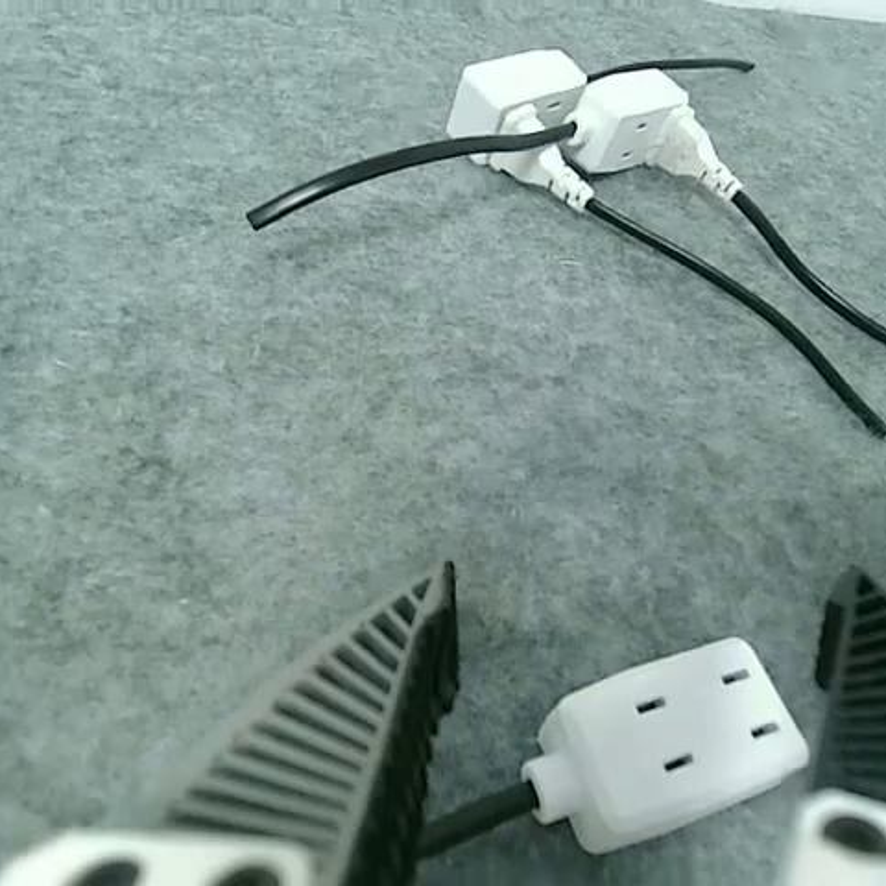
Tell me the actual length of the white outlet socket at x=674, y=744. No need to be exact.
6 centimeters
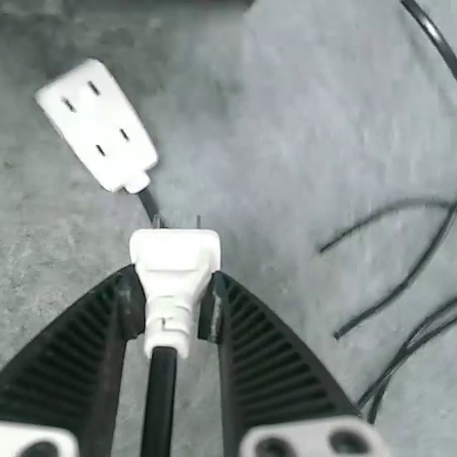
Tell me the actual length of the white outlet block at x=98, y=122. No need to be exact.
6 centimeters
